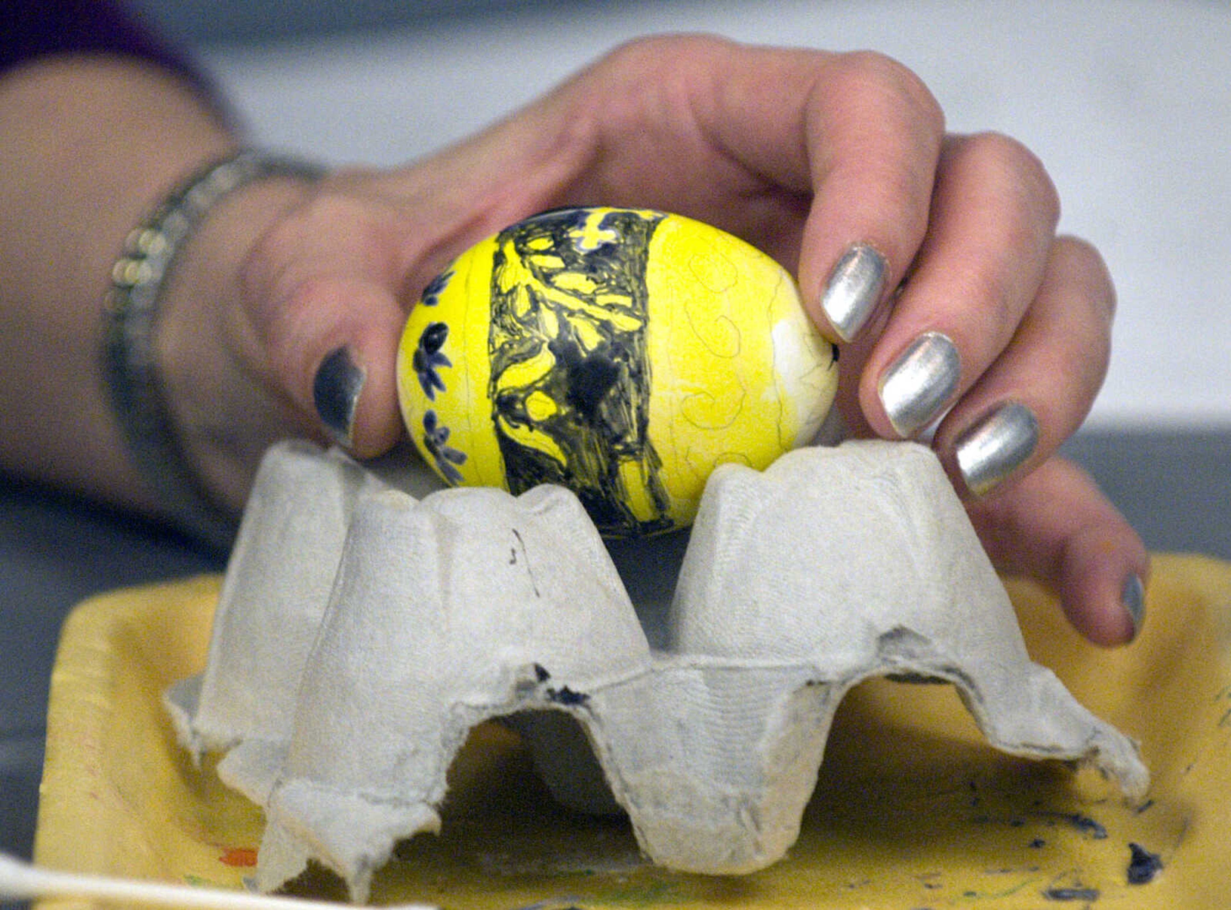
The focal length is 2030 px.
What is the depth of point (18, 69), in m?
0.419
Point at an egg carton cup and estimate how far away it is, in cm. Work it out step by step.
Position in the image: (573, 641)
Edges: (166, 700), (1016, 626)
Size in pixels = sqrt((1016 - 166)^2 + (700 - 626)^2) = 853 px
Physical size ≈ 9.7 cm
Distance from the camera = focal length * physical size / size in pixels = 2030 * 9.7 / 853 = 23.1 cm
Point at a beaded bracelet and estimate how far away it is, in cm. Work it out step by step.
Position in the image: (143, 323)
Edges: (169, 519), (191, 175)
Size in pixels = sqrt((191 - 169)^2 + (519 - 175)^2) = 345 px
Physical size ≈ 6.3 cm
Distance from the camera = focal length * physical size / size in pixels = 2030 * 6.3 / 345 = 37.1 cm
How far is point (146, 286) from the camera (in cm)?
37.0
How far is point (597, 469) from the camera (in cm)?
25.1
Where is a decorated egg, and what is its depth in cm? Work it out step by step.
Position in the image: (612, 363)
Edges: (398, 363), (833, 360)
Size in pixels = sqrt((833 - 398)^2 + (363 - 360)^2) = 435 px
Physical size ≈ 5.4 cm
Distance from the camera = focal length * physical size / size in pixels = 2030 * 5.4 / 435 = 25.2 cm
